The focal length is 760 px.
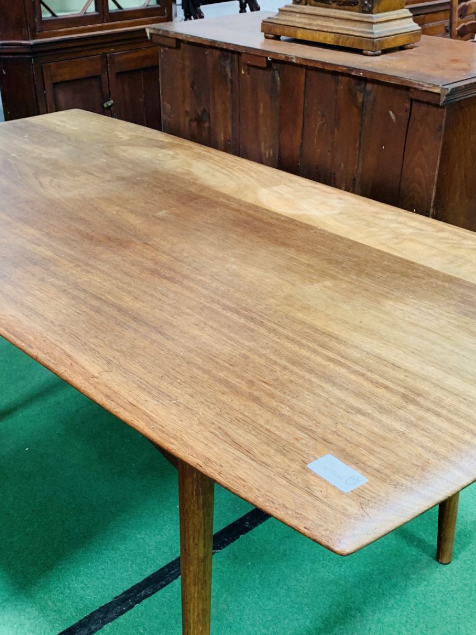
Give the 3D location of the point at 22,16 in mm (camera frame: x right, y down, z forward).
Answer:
(-818, -1129, 2980)

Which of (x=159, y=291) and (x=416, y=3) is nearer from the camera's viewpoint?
(x=159, y=291)

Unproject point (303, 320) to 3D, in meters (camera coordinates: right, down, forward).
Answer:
(0.10, 0.01, 1.14)

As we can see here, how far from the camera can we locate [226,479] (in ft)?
2.68

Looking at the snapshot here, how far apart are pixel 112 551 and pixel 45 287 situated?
74 cm

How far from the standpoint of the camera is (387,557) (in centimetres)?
170

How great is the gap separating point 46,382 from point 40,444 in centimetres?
31

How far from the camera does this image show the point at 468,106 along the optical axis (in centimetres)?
174

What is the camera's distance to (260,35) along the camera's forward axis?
2.22 meters

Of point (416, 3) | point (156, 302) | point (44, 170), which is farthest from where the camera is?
point (416, 3)

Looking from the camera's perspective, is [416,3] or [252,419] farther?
[416,3]

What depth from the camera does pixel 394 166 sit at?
1.83 m

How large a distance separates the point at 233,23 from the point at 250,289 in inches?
57.3

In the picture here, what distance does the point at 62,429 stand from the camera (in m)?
2.10

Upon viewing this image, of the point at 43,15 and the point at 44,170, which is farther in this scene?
the point at 43,15

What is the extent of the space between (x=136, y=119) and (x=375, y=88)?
195cm

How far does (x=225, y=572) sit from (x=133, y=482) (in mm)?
377

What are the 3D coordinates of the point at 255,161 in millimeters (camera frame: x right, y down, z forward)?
(47, -423, 2155)

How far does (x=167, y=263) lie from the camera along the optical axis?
1315 mm

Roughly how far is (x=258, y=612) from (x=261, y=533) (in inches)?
9.5

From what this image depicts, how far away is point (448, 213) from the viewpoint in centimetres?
186

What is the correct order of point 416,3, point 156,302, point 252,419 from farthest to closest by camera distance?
point 416,3, point 156,302, point 252,419

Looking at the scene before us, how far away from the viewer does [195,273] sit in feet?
4.21
